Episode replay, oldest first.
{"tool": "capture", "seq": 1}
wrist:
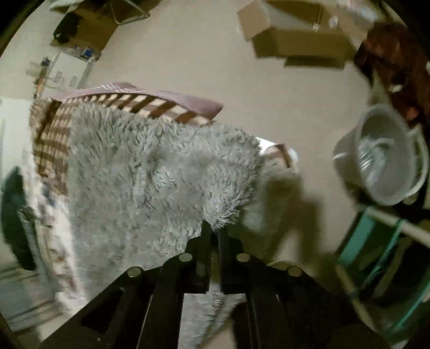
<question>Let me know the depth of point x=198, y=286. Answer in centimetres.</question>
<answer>The camera is 6.3 centimeters from point x=198, y=286.</answer>
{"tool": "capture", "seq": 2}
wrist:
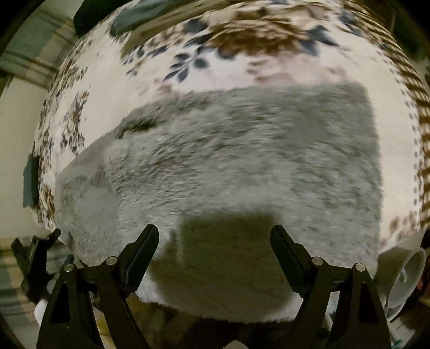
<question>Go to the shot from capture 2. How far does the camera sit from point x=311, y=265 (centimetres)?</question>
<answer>Roughly 6.5 centimeters from the viewpoint.</answer>
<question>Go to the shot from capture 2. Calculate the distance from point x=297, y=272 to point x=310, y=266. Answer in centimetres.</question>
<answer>Somewhere around 0.7 centimeters.</answer>
